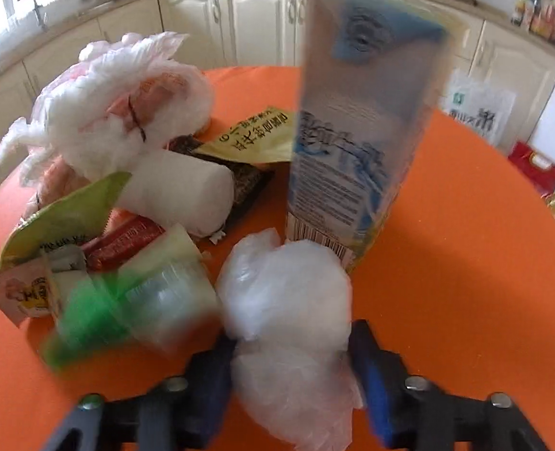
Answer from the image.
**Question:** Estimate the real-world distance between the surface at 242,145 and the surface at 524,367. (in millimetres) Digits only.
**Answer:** 206

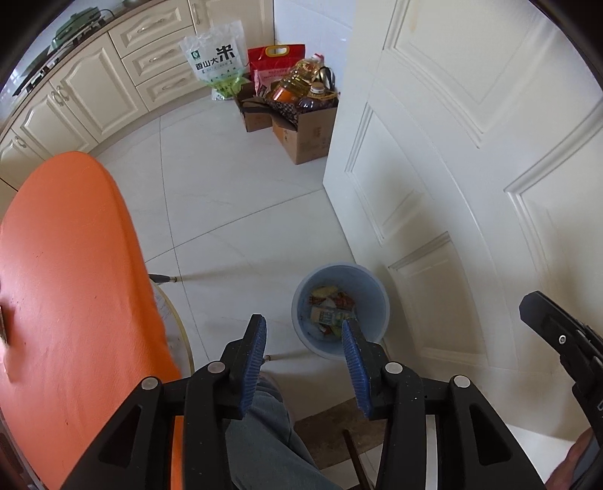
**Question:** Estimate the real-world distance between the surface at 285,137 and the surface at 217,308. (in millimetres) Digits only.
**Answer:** 771

